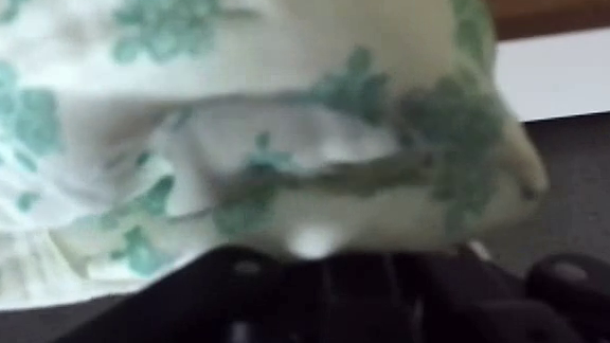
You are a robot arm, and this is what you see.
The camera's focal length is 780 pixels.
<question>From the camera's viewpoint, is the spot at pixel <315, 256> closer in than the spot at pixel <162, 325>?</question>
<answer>nope</answer>
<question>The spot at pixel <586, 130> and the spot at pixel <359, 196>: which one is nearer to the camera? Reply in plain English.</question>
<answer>The spot at pixel <359, 196> is closest.</answer>
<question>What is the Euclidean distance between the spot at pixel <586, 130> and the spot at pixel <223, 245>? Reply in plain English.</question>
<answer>My estimate is 503 millimeters.</answer>
